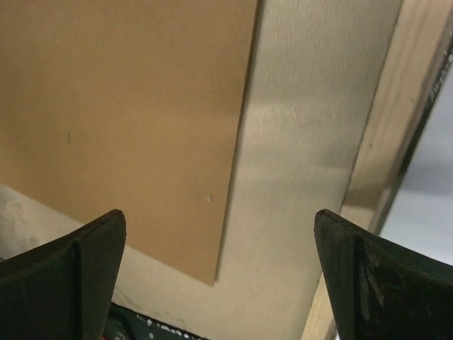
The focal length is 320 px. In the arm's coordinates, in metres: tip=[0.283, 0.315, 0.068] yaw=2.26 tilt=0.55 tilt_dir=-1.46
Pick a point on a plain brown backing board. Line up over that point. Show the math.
Plain brown backing board: pixel (87, 88)
Where the gripper would land: (261, 164)
Offset right in the image ≈ -0.122 m
Offset up in the image ≈ 0.028 m
Image right, in the arm's axes = (cos(yaw), sin(yaw)) = (cos(2.26), sin(2.26)) = (-0.636, 0.772)
Image up, in the arm's axes = (-sin(yaw), cos(yaw)) = (-0.772, -0.636)
Move = offset right × image right + offset up × image up = -0.122 × (-0.636, 0.772) + 0.028 × (-0.772, -0.636) = (0.056, -0.112) m
Goal = tip + move = (0.283, 0.315) + (0.056, -0.112) = (0.339, 0.203) m
Distance to move = √(0.056² + (-0.112)²) = 0.125 m
Lined up already (within 0.02 m)? 0.125 ≥ 0.02, so no
